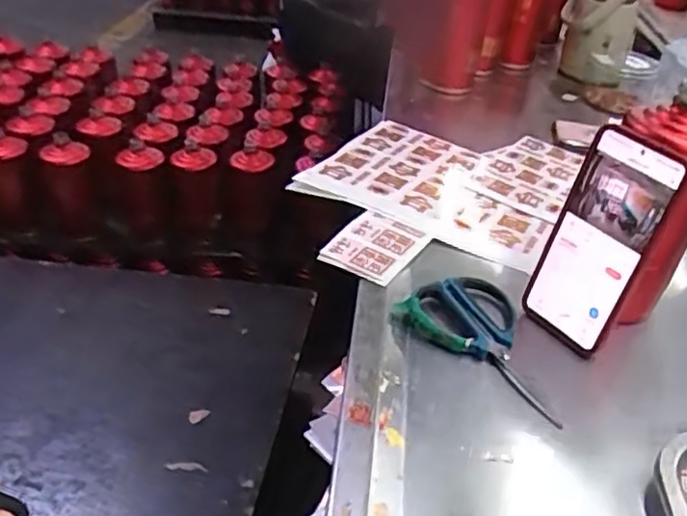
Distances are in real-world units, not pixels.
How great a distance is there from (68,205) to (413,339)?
3.369ft

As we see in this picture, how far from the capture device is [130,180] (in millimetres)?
1327

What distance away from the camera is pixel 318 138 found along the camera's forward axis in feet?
4.244

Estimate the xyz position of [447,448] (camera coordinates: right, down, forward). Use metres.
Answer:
(0.069, 0.128, 0.424)

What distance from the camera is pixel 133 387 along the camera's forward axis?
3.283 feet

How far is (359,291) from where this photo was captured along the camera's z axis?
21.63 inches

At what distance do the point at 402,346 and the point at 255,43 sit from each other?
7.729 ft

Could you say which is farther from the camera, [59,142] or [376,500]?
[59,142]

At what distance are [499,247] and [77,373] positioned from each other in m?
0.685

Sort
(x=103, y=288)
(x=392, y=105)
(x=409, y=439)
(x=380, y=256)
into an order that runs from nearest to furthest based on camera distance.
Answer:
(x=409, y=439) < (x=380, y=256) < (x=392, y=105) < (x=103, y=288)

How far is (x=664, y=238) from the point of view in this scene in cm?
47.0

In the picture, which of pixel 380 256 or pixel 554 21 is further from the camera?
pixel 554 21

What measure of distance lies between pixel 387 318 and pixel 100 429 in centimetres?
56.6

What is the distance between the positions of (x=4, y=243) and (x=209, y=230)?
394 mm

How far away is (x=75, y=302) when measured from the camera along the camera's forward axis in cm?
114.8

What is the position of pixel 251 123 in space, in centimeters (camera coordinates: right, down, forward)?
(-17.9, -26.6, 137.3)

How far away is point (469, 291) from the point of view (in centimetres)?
55.8

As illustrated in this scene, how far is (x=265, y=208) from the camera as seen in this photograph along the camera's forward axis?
1.251 m

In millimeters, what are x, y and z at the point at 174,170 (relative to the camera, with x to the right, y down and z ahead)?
(-312, -162, 1296)

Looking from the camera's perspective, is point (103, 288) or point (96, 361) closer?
point (96, 361)

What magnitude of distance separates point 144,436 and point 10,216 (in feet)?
2.112

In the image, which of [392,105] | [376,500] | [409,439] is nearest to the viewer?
[376,500]

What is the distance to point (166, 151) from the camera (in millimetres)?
1228
